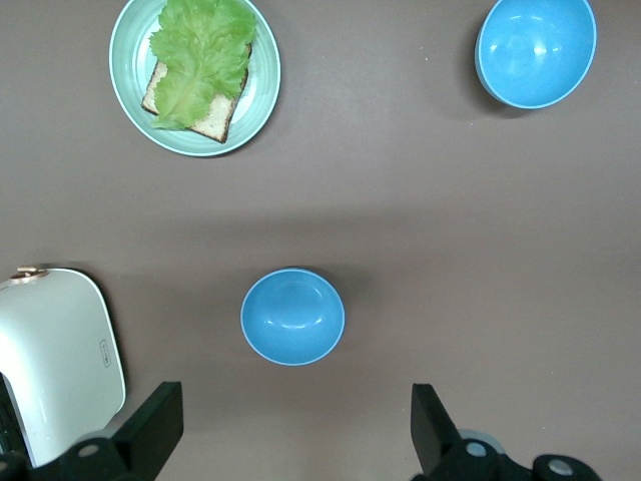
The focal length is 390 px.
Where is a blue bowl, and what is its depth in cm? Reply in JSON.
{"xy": [291, 317], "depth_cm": 55.2}
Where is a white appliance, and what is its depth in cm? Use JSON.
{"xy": [55, 351], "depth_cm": 42.9}
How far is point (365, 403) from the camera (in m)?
0.594
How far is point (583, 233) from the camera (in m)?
0.531
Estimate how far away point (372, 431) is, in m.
0.608
